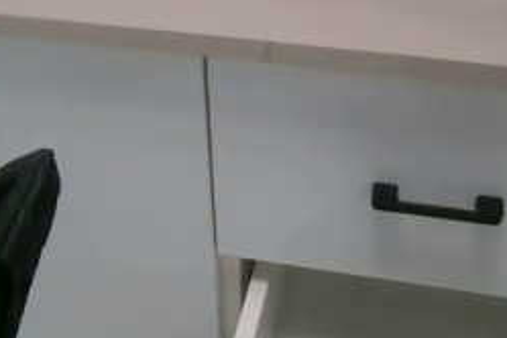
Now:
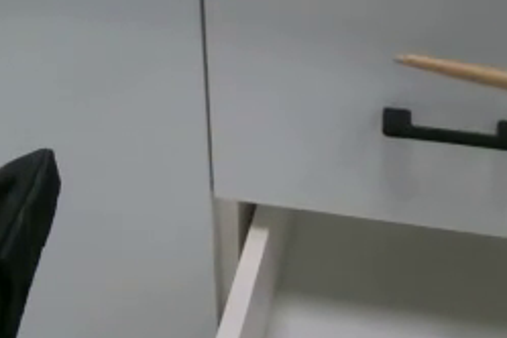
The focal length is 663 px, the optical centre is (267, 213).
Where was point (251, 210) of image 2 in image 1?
[251, 267]
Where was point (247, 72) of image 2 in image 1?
[248, 150]
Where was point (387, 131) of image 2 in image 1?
[376, 204]
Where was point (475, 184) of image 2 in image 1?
[457, 249]
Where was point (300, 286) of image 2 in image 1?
[297, 330]
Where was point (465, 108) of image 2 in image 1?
[446, 186]
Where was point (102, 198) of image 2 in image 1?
[113, 253]
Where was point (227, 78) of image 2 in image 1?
[229, 155]
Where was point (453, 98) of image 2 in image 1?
[436, 177]
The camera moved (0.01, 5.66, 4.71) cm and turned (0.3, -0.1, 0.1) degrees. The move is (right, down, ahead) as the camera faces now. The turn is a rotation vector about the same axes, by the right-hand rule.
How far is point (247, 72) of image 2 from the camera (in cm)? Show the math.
In image 1: (248, 150)
Lens distortion: small
Without the rotation = (248, 150) rotated by (-0.3, 0.1, -0.1) degrees = (249, 154)
Shift in y = 154 − 72 = 82 px
Pixels from centre = 154 − 213 = -59 px
Depth = (focal length × move down − pixels from centre × move ahead) ÷ shift = (663 × 5.66 − (-59) × 4.71) ÷ 82 = (3752.58 − (-277.89)) ÷ 82 = 4030.47 ÷ 82 = 49.2 cm
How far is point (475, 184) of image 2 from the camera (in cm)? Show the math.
In image 1: (457, 249)
Lens distortion: small
Without the rotation = (457, 249) rotated by (-0.3, 0.1, -0.1) degrees = (458, 252)
Shift in y = 252 − 184 = 68 px
Pixels from centre = 252 − 213 = 39 px
Depth = (focal length × move down − pixels from centre × move ahead) ÷ shift = (663 × 5.66 − 39 × 4.71) ÷ 68 = (3752.58 − 183.69) ÷ 68 = 3568.89 ÷ 68 = 52.5 cm
